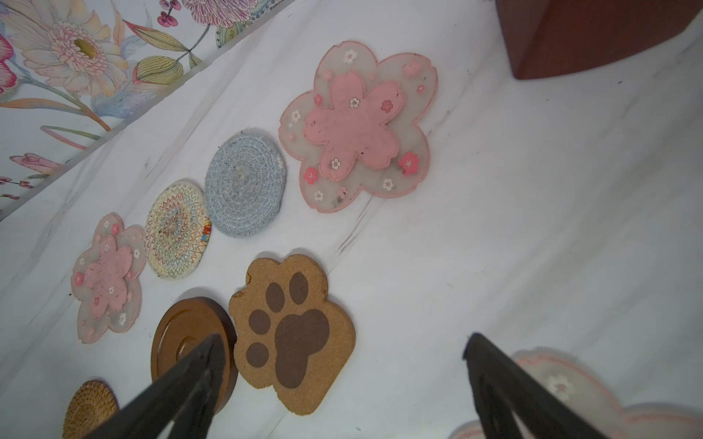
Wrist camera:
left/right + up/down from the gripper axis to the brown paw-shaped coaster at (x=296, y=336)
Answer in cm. left by 3.7 centimeters / down by 9.9 centimeters
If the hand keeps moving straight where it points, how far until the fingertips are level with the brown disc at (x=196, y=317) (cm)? roughly 11.5 centimeters
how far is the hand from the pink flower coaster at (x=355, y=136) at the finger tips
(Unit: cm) roughly 17.2 centimeters
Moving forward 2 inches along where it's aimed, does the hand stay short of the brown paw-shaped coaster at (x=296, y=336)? yes
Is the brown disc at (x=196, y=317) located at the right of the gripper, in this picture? no
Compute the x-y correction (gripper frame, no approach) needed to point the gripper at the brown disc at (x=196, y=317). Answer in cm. left by 14.4 centimeters / down by 11.6 centimeters
